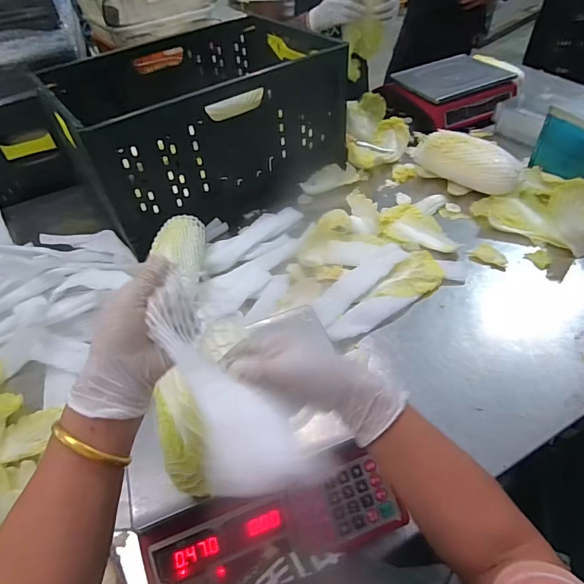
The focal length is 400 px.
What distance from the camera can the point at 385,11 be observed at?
40.66 inches

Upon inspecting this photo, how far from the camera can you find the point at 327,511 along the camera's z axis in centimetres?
46.1

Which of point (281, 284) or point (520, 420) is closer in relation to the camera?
point (520, 420)

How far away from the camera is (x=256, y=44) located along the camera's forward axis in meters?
1.14

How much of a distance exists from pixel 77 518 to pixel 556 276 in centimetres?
86.4

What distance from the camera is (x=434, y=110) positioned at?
1.12m

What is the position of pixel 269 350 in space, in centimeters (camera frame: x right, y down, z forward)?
(-2.0, 5.2, 35.8)

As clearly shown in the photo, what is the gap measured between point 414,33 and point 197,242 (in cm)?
187.7

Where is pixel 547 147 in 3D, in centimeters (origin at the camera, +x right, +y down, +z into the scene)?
(60.7, -34.4, 96.0)

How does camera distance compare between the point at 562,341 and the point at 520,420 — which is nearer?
the point at 520,420

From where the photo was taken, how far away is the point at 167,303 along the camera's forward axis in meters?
0.33

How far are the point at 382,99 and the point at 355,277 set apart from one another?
81.0 centimetres

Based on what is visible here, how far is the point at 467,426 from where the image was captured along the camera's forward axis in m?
0.57

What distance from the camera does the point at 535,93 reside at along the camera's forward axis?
1.19 m

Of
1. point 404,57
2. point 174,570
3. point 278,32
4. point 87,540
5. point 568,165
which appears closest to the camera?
point 87,540

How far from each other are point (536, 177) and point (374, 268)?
0.52 meters

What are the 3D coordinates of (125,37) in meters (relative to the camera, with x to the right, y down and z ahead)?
(-0.619, -0.947, 1.502)

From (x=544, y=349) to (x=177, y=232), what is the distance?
2.184 ft

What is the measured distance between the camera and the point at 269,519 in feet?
1.54

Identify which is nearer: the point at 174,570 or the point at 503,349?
the point at 174,570

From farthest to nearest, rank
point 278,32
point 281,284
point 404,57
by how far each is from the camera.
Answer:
point 404,57
point 278,32
point 281,284

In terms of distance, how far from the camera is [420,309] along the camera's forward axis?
2.437 feet

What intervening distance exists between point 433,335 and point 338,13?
85.1 centimetres
